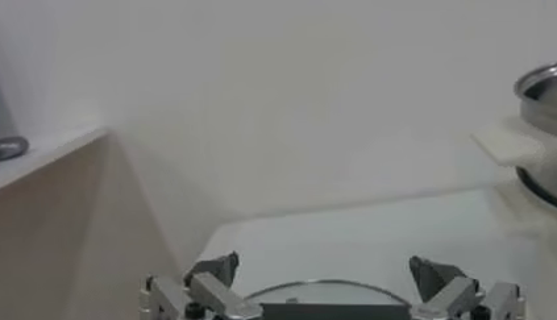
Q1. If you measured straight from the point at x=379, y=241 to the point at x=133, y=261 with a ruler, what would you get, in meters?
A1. 0.509

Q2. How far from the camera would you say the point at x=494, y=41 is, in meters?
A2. 0.621

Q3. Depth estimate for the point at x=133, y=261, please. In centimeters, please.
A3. 86.9

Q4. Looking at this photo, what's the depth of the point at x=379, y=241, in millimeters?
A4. 601

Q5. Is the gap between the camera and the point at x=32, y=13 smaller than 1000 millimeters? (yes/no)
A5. Yes.

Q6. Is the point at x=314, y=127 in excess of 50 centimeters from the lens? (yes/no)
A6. Yes.

